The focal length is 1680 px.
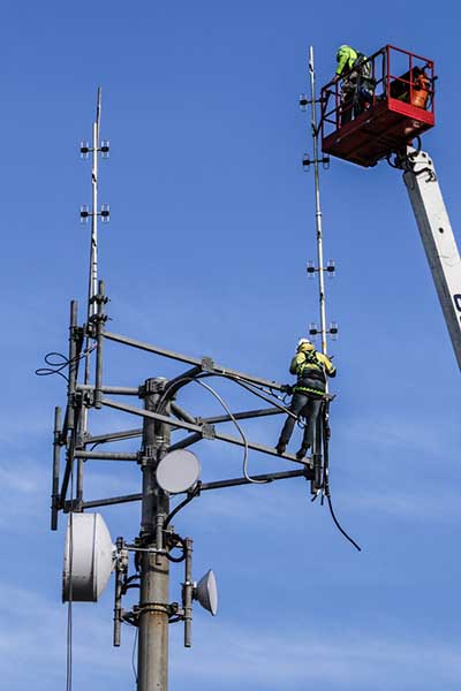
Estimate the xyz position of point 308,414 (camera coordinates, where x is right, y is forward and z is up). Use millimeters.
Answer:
(1194, 25734, -1053)

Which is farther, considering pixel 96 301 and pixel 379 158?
pixel 379 158

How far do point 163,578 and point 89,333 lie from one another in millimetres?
3617

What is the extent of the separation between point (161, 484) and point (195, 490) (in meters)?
0.65

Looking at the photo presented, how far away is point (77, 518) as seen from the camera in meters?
22.8

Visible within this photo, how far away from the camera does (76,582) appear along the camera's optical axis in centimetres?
2236

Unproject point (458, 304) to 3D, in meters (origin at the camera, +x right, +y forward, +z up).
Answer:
(4.40, 32.38, 0.79)

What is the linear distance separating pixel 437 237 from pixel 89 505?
11.7 meters

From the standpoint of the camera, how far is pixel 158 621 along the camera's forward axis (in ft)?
74.3

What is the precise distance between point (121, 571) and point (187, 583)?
92cm

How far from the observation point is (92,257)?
29453 mm

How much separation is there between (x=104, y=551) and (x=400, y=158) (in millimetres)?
13751

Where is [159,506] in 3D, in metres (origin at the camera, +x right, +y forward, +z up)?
(-0.99, 23.34, -2.24)

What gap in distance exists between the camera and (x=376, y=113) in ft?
107

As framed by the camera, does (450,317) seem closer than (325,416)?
No

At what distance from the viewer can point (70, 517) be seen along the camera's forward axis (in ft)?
74.6

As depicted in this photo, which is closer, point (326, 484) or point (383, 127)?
point (326, 484)

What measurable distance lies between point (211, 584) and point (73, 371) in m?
3.62

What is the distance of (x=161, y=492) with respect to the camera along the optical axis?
76.9 feet

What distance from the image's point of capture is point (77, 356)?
24.0 meters

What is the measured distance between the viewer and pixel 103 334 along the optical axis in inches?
917
